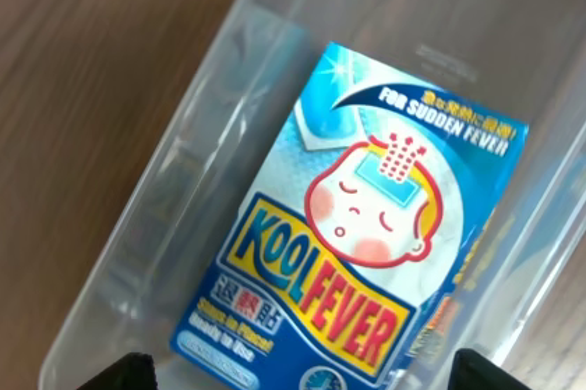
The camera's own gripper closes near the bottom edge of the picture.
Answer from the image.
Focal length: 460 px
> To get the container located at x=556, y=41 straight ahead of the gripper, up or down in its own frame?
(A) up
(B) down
(A)
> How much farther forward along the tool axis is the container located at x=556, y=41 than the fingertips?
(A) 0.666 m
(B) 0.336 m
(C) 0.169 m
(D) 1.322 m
(C)
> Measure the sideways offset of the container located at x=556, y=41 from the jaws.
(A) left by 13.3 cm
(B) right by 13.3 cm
(B)
